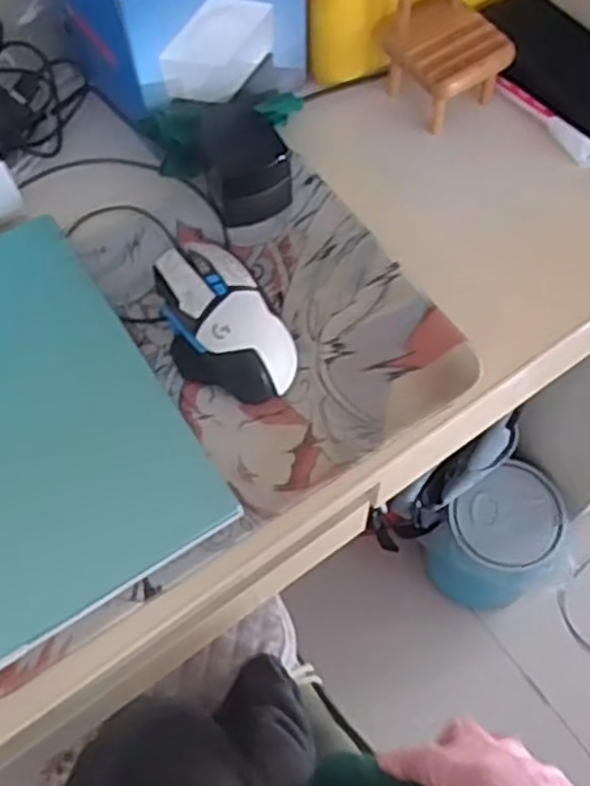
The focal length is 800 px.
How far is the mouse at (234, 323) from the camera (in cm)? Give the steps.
Edge pixels: (167, 250), (266, 401)
Real span ≈ 11.8 cm
Span in the image = √((266 − 167)² + (401 − 250)²) = 181 px
Depth = focal length × real span / span in the image = 800 × 11.8 / 181 = 52.2 cm
